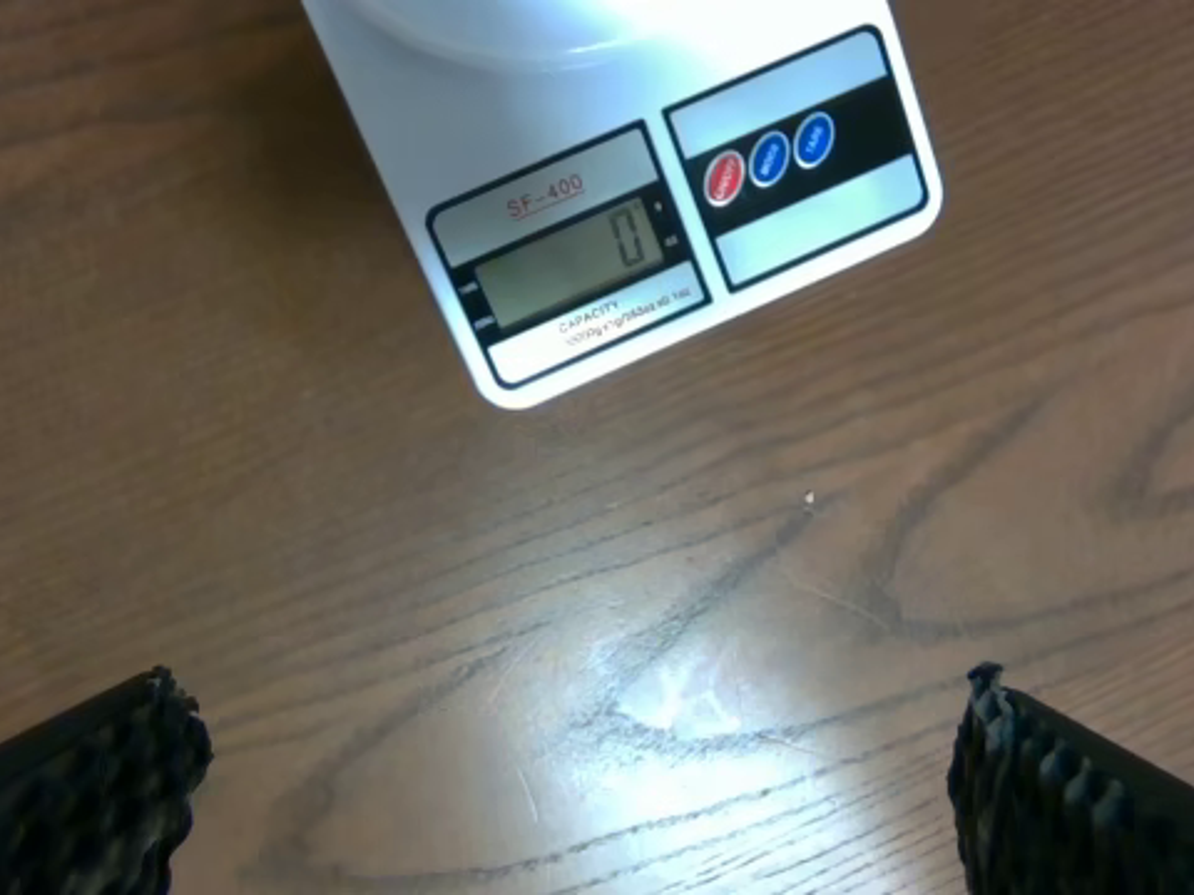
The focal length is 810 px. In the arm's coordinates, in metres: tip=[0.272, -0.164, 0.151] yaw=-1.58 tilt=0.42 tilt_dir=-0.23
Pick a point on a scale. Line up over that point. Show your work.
Scale: pixel (652, 157)
Going straight down, the gripper lands at: (532, 532)
Error right in the picture ≈ 0.032 m
Error up in the picture ≈ 0.109 m
Picture right, in the arm's axes = (cos(yaw), sin(yaw)) = (cos(-1.58), sin(-1.58)) = (-0.009, -1.000)
Picture up, in the arm's axes = (-sin(yaw), cos(yaw)) = (1.000, -0.009)
Move = error right × picture right + error up × picture up = 0.032 × (-0.009, -1.000) + 0.109 × (1.000, -0.009) = (0.109, -0.033) m
Target = tip + move = (0.272, -0.164) + (0.109, -0.033) = (0.381, -0.197) m
Length of the move = √(0.109² + (-0.033)²) = 0.114 m
Lined up to begin with (within 0.02 m)? 0.114 ≥ 0.02, so no
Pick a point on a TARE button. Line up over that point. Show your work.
TARE button: pixel (817, 133)
Going straight down, the gripper lands at: (532, 532)
Error right in the picture ≈ 0.081 m
Error up in the picture ≈ 0.119 m
Picture right, in the arm's axes = (cos(yaw), sin(yaw)) = (cos(-1.58), sin(-1.58)) = (-0.009, -1.000)
Picture up, in the arm's axes = (-sin(yaw), cos(yaw)) = (1.000, -0.009)
Move = error right × picture right + error up × picture up = 0.081 × (-0.009, -1.000) + 0.119 × (1.000, -0.009) = (0.118, -0.082) m
Target = tip + move = (0.272, -0.164) + (0.118, -0.082) = (0.390, -0.246) m
Length of the move = √(0.118² + (-0.082)²) = 0.144 m
Lined up to begin with (within 0.02 m)? 0.144 ≥ 0.02, so no
